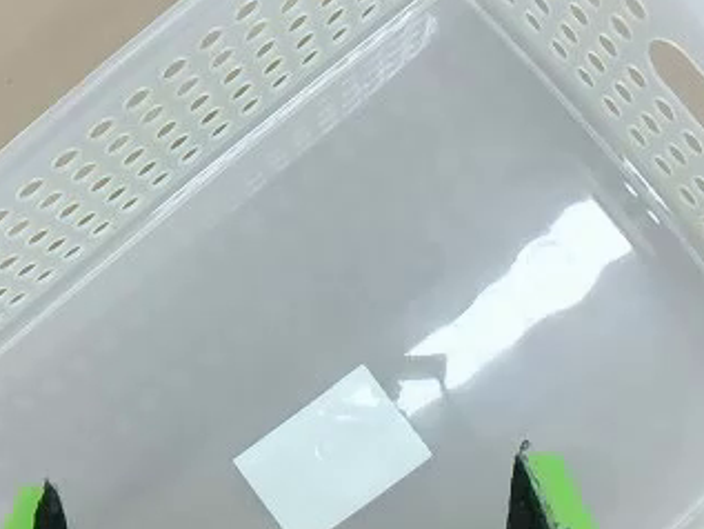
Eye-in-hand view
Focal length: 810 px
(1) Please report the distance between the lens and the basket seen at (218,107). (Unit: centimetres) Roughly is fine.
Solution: 23 centimetres
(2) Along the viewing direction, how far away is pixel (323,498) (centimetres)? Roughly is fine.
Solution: 24 centimetres
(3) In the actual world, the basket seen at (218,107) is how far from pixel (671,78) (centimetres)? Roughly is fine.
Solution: 15 centimetres
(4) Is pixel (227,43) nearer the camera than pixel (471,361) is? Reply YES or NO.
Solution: YES
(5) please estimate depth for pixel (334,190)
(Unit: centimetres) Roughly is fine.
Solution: 25 centimetres
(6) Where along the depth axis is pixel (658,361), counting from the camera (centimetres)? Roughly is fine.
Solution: 24 centimetres
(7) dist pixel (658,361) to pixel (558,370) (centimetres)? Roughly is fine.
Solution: 3 centimetres
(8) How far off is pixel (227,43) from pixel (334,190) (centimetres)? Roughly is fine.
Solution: 7 centimetres
